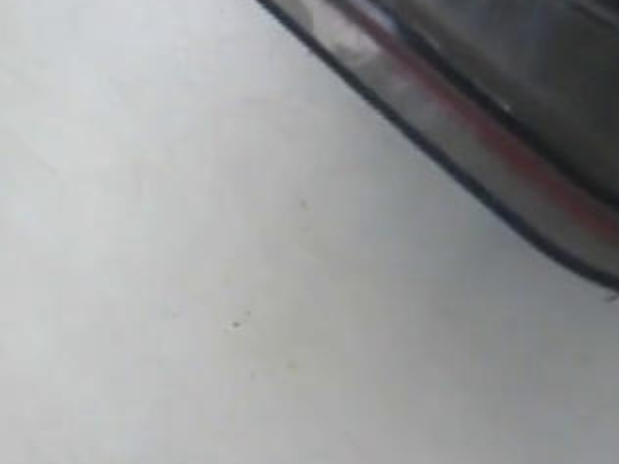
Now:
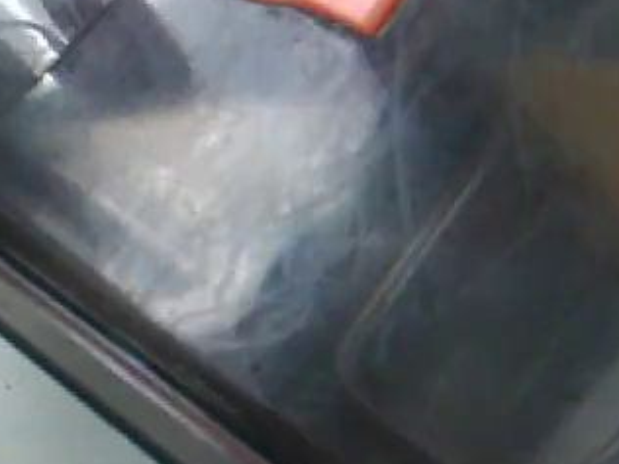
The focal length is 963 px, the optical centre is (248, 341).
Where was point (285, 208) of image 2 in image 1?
out of view
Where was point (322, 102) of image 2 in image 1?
out of view
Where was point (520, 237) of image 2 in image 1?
out of view
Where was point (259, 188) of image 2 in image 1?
out of view
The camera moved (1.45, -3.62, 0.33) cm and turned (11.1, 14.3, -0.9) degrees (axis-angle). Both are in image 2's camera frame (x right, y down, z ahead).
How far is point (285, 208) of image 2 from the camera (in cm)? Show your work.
Same point in image 1: out of view, so can't triangulate
Depth by eye ≈ 22.4 cm
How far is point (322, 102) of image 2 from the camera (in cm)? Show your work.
Same point in image 1: out of view, so can't triangulate
Depth by eye ≈ 22.5 cm
